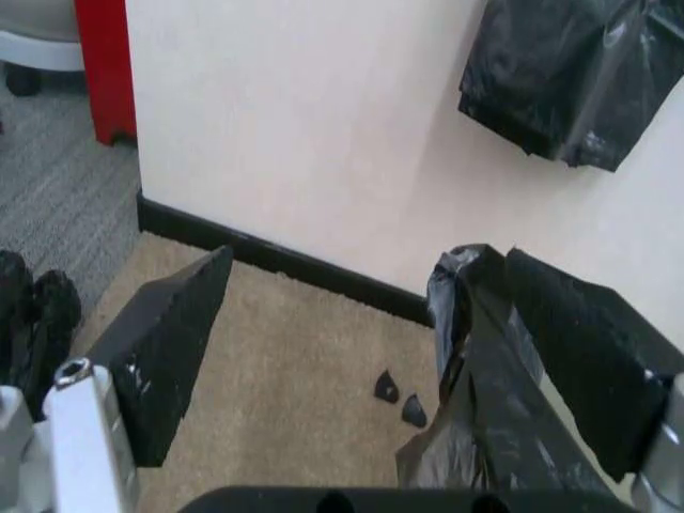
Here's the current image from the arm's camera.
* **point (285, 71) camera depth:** 48 centimeters.
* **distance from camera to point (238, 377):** 54 centimeters.
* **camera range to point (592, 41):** 35 centimeters.
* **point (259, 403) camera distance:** 53 centimeters.
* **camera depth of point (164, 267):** 61 centimeters.
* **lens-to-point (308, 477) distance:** 49 centimeters.
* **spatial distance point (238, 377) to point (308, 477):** 15 centimeters.
